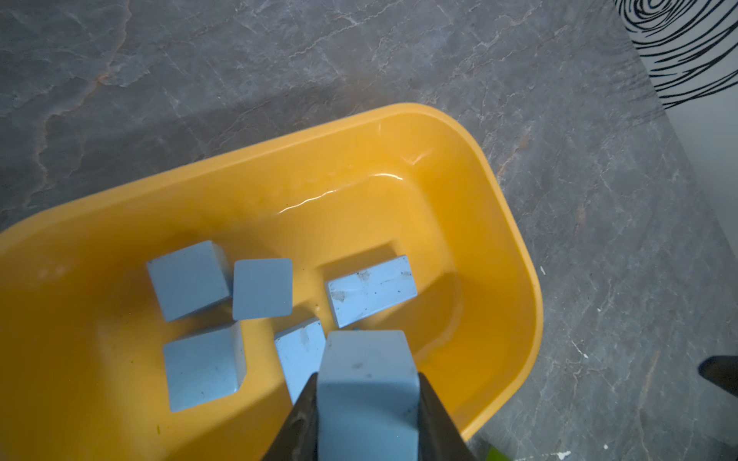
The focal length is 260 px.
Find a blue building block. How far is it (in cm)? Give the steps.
Location: (371, 289)
Edge pixels: (331, 306), (413, 277)
Apparent size = sqrt((413 - 331)^2 + (306 - 277)^2) = 87 px
Real size ≈ 6.0 cm
Depth = focal length * real size / apparent size = 260 * 6.0 / 87 = 17.9 cm
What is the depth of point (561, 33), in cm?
31.6
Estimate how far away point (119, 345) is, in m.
0.140
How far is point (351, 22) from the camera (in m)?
0.222
